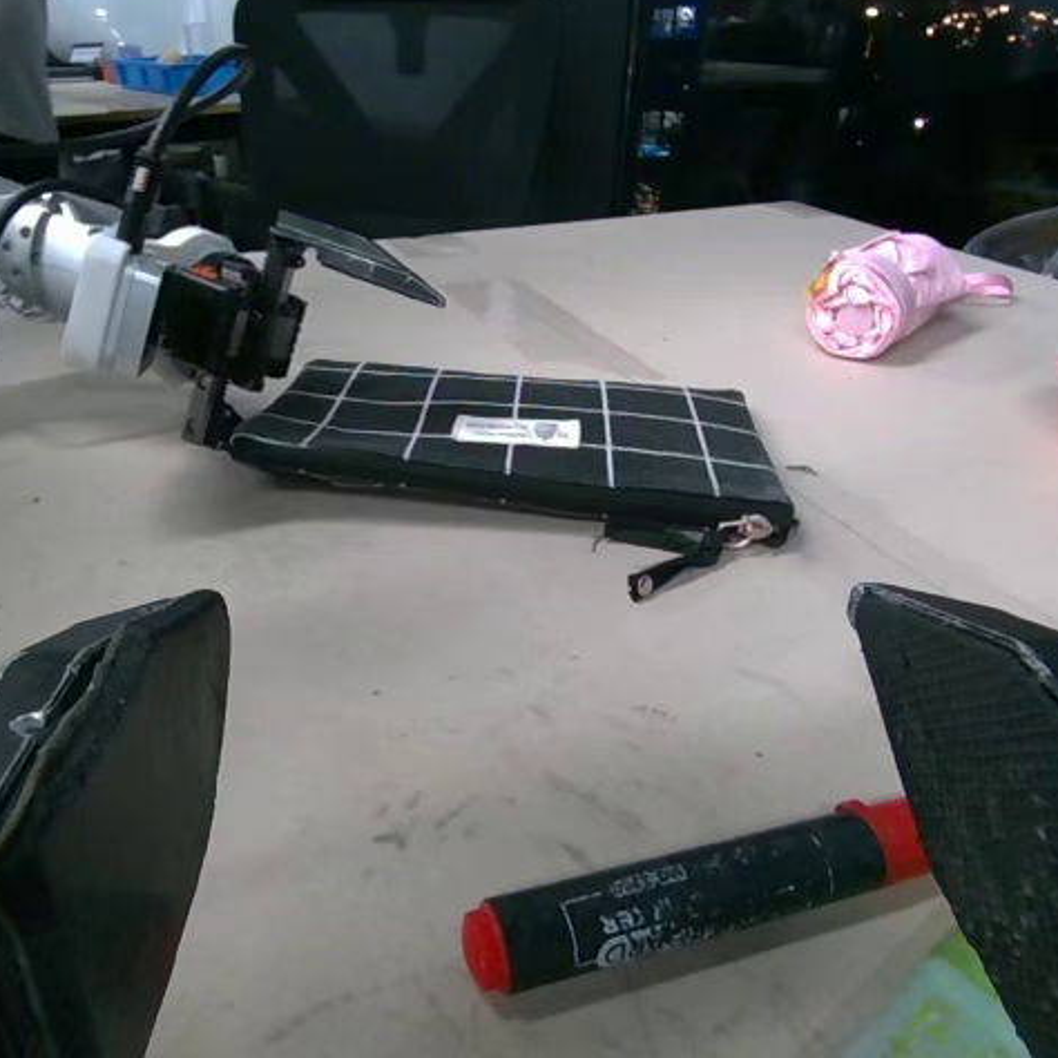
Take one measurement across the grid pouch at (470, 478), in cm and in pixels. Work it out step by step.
True span ≈ 21.6 cm
Opposite edges: (242, 461), (790, 503)
Span in the image = √((790 − 242)² + (503 − 461)²) = 550 px
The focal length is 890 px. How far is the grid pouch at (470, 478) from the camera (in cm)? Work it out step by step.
Depth = focal length × true span / span in the image = 890 × 21.6 / 550 = 35.0 cm
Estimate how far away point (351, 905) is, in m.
0.199
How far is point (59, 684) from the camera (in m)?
0.071
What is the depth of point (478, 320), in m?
0.561
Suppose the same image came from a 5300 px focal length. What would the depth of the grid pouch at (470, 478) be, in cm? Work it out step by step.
Depth = focal length × true span / span in the image = 5300 × 21.6 / 550 = 208.1 cm
